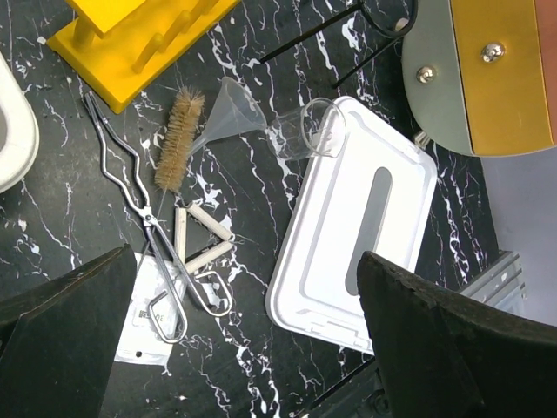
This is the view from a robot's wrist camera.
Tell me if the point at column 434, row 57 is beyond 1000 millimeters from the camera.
no
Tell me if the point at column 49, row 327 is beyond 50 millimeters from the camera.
yes
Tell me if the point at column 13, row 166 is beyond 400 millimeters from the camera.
no
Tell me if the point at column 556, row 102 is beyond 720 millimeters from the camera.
no
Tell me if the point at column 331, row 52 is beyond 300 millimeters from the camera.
yes
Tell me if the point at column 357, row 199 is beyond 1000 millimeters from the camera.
no
